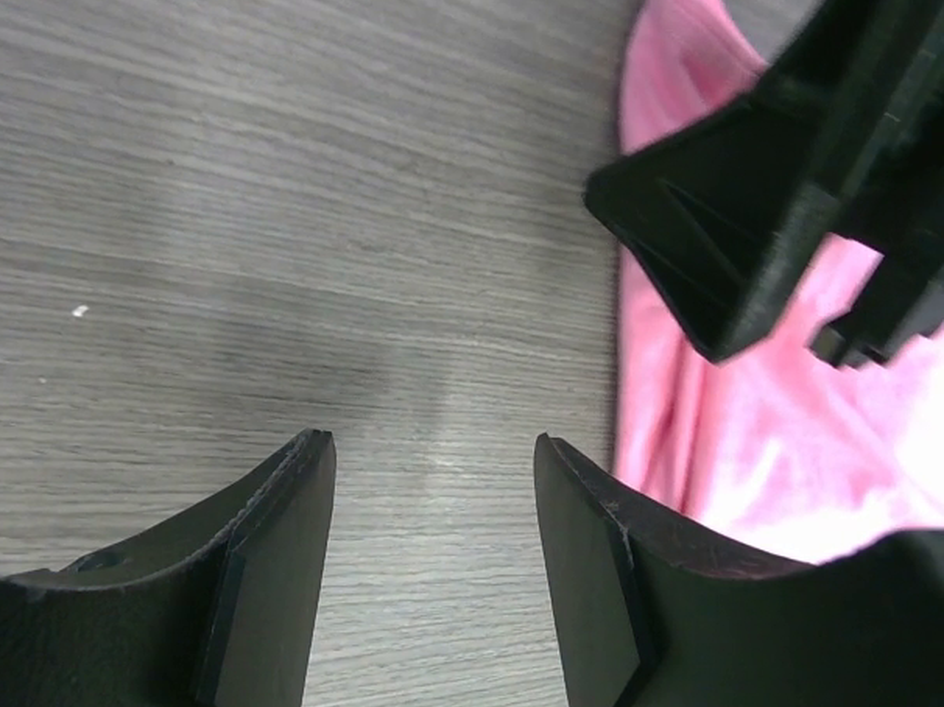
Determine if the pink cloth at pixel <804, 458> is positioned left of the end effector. no
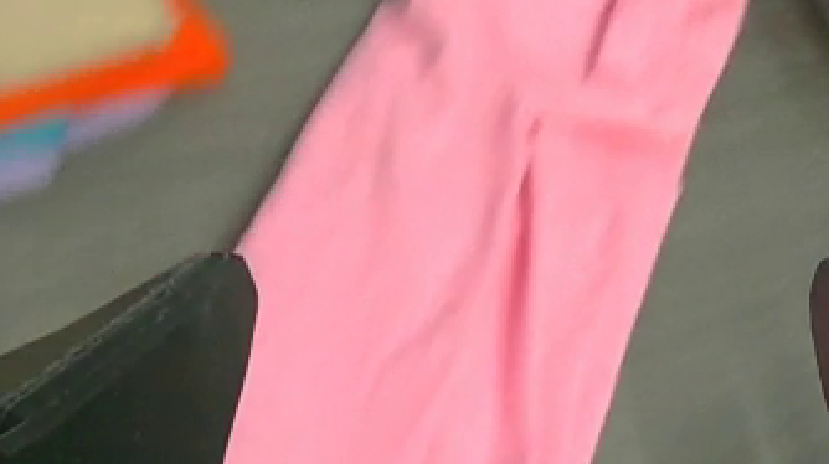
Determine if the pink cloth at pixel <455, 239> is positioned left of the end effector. yes
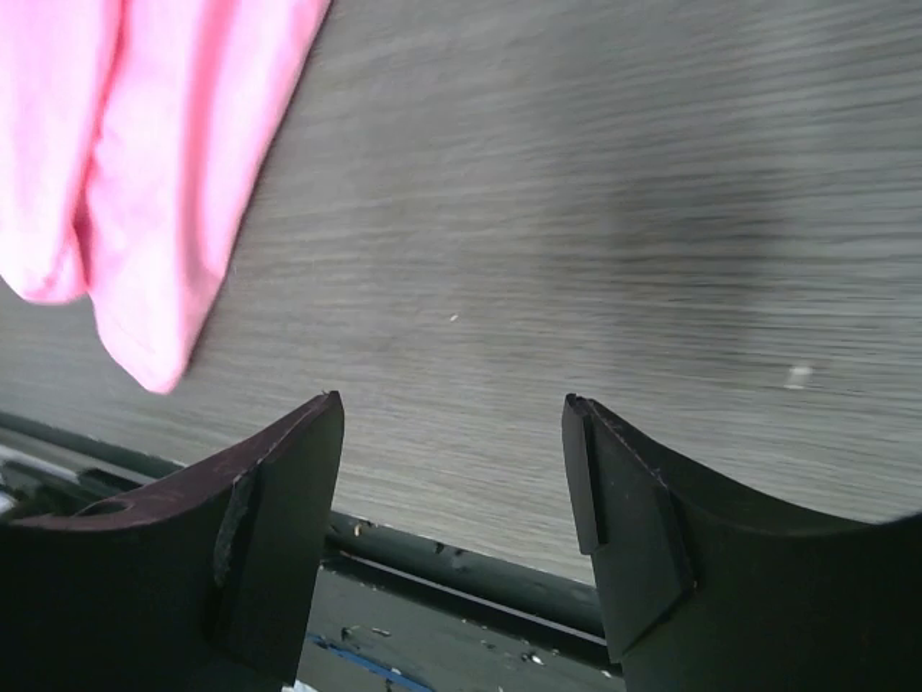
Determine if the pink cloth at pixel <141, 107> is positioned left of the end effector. yes
